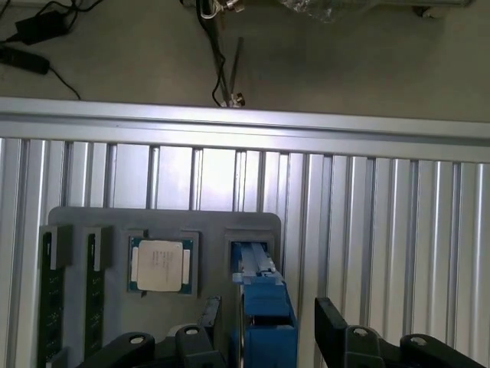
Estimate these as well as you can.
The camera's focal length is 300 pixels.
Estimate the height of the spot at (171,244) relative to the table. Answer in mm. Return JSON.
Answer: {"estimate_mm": 22}
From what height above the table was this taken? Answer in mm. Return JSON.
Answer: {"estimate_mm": 274}
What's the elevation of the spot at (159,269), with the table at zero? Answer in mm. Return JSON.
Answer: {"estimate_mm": 23}
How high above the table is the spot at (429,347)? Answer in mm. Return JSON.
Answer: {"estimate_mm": 184}
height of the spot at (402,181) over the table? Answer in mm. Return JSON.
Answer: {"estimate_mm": 0}
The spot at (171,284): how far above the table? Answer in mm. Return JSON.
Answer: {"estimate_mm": 23}
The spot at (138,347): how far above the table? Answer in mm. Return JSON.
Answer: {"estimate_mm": 185}
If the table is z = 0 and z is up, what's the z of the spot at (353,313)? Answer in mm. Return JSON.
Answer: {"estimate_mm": 0}
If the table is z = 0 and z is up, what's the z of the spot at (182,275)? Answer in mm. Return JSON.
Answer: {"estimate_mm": 22}
